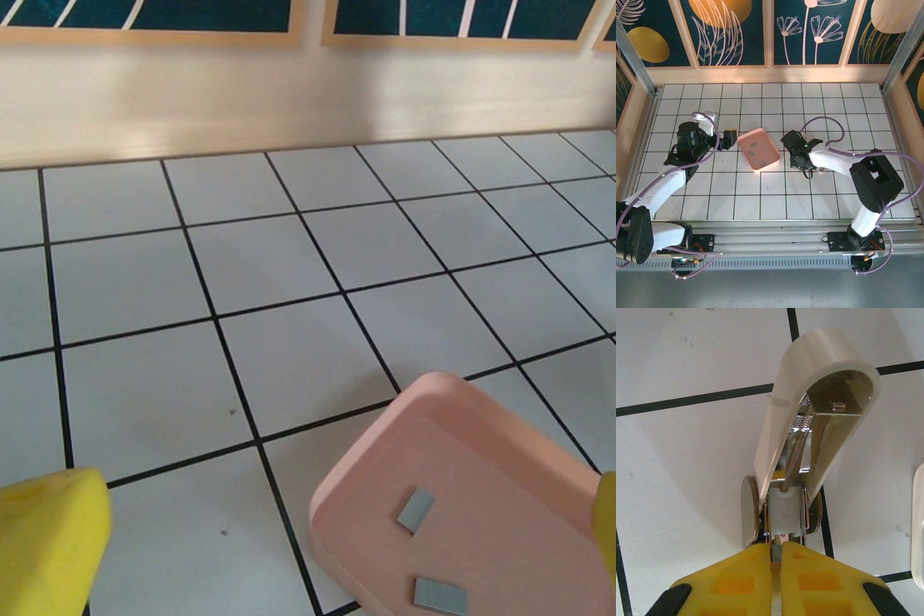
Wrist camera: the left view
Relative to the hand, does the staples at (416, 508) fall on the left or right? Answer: In the photo, the staples at (416, 508) is found to the right of the gripper.
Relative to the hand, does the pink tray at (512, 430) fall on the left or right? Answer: In the photo, the pink tray at (512, 430) is found to the right of the gripper.
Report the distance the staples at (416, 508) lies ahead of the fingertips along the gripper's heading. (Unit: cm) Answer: The gripper's remaining advance to be level with the staples at (416, 508) is 13.8 centimetres.
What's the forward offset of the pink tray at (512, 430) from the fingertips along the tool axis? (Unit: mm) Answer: Looking down the gripper's axis, the fingertips are behind the pink tray at (512, 430) by 166 millimetres.
